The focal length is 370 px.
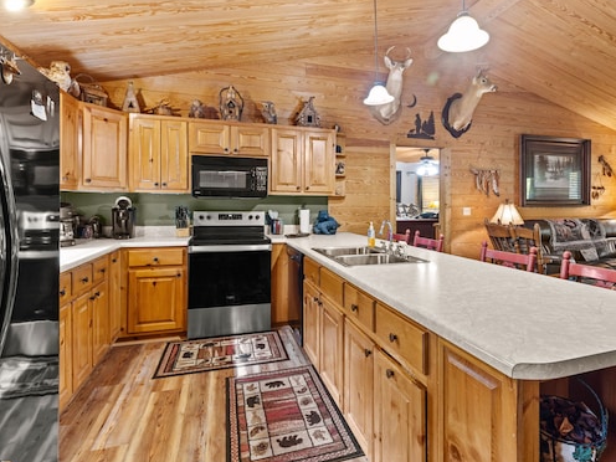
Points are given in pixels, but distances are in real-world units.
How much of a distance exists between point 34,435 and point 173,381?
144 cm

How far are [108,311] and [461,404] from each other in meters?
2.93

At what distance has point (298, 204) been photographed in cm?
430

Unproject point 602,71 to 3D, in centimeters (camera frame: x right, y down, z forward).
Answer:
(362, -196, 418)

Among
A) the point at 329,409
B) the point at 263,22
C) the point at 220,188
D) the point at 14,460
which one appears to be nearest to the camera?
the point at 14,460

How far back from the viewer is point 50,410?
55.6 inches

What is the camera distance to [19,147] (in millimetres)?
1255

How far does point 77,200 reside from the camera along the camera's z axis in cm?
379

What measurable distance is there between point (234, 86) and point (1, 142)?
128 inches

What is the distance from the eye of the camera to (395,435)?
1350 millimetres

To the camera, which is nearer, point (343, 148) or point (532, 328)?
point (532, 328)

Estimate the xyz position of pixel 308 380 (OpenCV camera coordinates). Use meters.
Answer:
(0.01, 1.05, 2.62)

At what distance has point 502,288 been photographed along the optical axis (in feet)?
4.74

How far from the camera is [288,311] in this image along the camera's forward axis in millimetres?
3710

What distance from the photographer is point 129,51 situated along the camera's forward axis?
3252 mm

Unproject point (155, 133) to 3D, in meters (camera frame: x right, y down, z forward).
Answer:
(-1.44, -0.94, 3.63)

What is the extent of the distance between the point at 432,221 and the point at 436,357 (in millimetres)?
6578

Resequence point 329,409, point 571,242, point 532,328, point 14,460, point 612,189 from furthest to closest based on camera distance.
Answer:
point 612,189
point 571,242
point 329,409
point 14,460
point 532,328

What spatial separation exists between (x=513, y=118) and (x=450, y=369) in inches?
203

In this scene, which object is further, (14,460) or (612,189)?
(612,189)

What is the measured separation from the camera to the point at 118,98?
3.89 meters

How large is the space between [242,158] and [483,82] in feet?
9.27

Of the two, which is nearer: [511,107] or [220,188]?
[220,188]
